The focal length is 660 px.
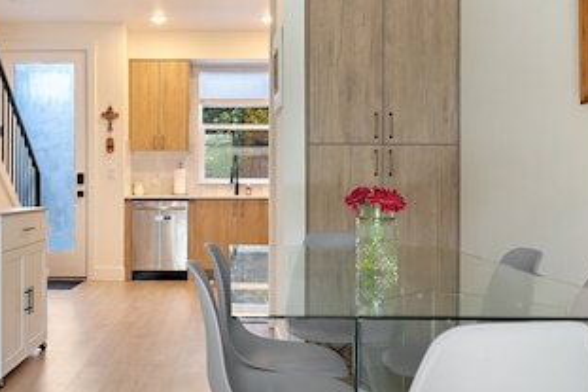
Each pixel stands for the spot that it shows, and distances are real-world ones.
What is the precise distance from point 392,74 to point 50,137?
14.5 feet

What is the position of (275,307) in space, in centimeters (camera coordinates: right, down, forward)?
(-6, 30, 181)

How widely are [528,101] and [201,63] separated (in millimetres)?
4899

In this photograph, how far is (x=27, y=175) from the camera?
225 inches

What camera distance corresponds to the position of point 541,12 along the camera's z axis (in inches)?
116

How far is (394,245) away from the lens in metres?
2.26

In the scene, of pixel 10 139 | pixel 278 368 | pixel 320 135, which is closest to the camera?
pixel 278 368

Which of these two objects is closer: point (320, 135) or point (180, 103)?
point (320, 135)

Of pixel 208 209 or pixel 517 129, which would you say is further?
pixel 208 209

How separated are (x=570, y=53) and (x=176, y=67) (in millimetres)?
5020

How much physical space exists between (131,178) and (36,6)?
2.13 metres

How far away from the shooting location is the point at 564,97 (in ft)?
9.06

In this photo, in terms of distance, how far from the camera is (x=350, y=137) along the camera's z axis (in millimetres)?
3845

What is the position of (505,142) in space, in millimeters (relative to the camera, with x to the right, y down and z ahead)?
(1000, -257, 3313)

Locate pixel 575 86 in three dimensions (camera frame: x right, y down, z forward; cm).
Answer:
(107, -42, 267)

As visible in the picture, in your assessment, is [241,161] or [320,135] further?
[241,161]

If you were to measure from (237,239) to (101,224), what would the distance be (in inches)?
57.0

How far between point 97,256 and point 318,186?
380cm

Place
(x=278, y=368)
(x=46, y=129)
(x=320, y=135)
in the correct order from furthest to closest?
(x=46, y=129)
(x=320, y=135)
(x=278, y=368)

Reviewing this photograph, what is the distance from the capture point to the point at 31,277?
3682 mm

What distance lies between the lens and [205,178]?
24.6 feet

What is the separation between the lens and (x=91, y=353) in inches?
156

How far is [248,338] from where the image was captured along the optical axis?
2.45 meters
